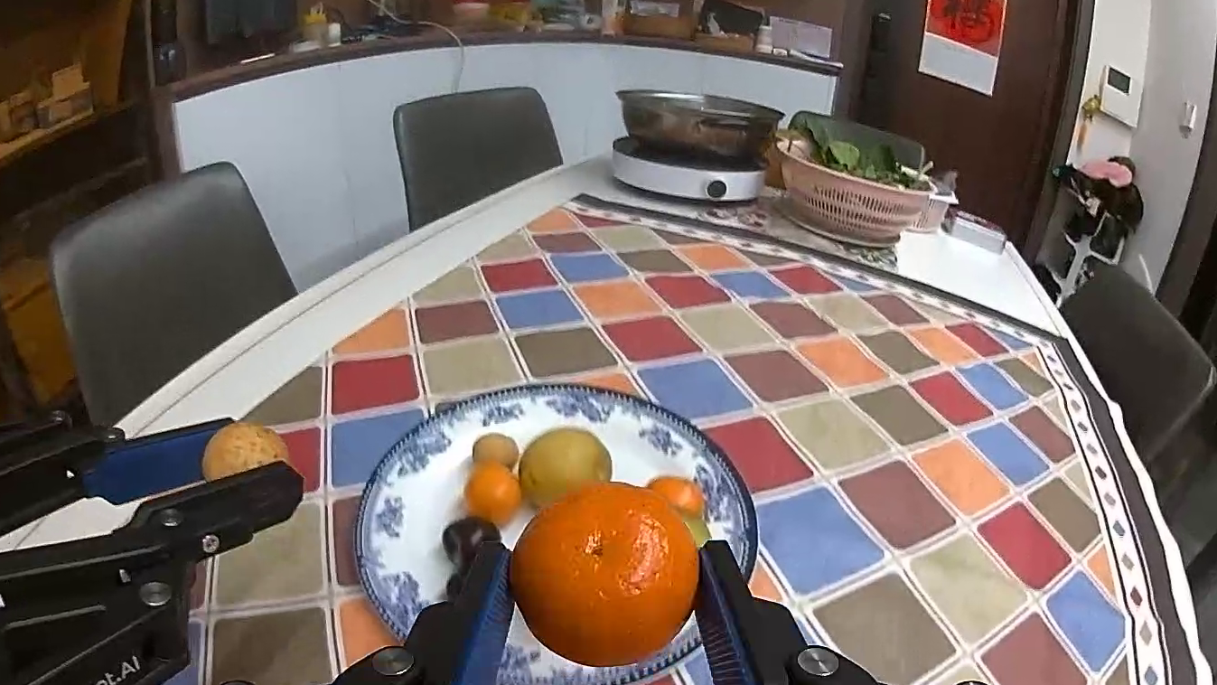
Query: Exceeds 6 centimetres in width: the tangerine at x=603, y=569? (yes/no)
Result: No.
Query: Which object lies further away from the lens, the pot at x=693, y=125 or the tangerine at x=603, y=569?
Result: The pot.
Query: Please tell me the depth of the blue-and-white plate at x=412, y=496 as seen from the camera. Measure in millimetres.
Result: About 305 millimetres.
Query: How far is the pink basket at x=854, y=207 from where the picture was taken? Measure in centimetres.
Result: About 64.9 centimetres.
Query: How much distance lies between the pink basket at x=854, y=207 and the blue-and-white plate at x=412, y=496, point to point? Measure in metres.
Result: About 0.640 metres.
